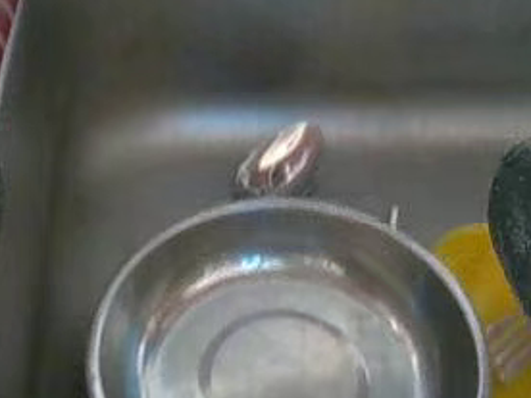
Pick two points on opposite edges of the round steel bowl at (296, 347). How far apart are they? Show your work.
Actual span ≈ 16.7 cm
Endpoints: (91, 344), (484, 350)
Span in the image = √((484 − 91)² + (350 − 344)²) = 393 px
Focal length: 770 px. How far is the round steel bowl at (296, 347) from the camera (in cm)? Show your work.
Depth = focal length × actual span ÷ span in the image = 770 × 16.7 ÷ 393 = 32.7 cm
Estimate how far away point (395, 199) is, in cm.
44.0
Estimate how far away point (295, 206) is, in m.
0.389
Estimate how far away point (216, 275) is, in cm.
38.8
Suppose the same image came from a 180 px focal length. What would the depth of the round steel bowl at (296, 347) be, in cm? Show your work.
Depth = focal length × actual span ÷ span in the image = 180 × 16.7 ÷ 393 = 7.6 cm
